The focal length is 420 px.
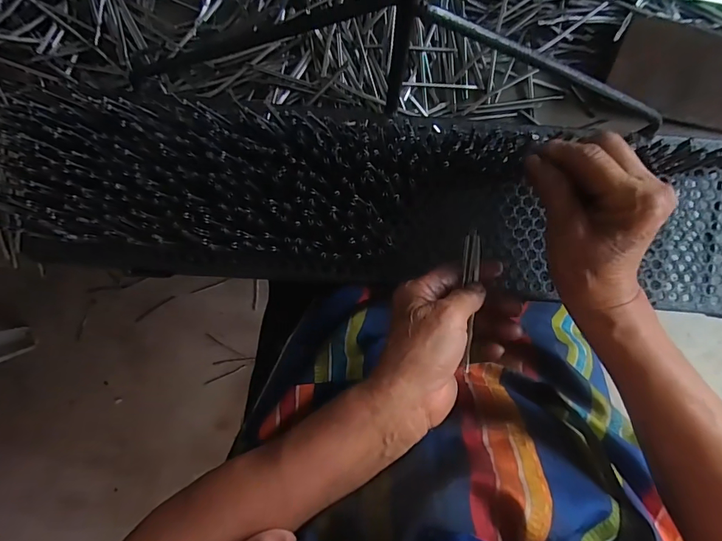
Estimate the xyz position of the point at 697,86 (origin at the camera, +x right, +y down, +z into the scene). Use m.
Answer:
(0.325, -0.178, 0.399)

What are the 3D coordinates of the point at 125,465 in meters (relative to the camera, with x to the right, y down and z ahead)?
(-0.512, 0.427, 0.944)

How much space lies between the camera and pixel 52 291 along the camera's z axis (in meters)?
0.972

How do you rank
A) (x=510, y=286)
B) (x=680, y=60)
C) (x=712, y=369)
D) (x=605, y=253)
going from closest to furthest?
(x=605, y=253) → (x=510, y=286) → (x=680, y=60) → (x=712, y=369)

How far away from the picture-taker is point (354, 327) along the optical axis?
0.459 meters

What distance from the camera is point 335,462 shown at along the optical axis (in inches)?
10.01

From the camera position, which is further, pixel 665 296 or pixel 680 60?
pixel 680 60

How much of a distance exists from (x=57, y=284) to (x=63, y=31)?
2.323ft

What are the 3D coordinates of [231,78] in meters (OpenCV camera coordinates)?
(-0.126, -0.188, 0.422)

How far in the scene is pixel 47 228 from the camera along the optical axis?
32.6cm

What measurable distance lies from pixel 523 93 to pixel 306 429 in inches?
15.10

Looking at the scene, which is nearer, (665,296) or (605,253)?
(605,253)

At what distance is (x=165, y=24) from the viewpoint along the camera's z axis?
0.426 meters

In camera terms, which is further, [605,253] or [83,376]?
[83,376]

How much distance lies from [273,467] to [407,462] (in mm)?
90

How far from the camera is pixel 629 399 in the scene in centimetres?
28.7

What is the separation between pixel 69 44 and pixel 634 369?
0.567 m

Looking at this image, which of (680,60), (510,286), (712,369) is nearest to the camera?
(510,286)

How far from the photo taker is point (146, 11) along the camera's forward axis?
16.72 inches

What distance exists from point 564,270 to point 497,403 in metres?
0.146

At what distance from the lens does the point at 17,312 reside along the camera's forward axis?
96.7cm

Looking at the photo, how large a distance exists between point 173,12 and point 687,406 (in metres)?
0.547

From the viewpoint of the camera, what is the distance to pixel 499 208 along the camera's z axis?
0.361 m
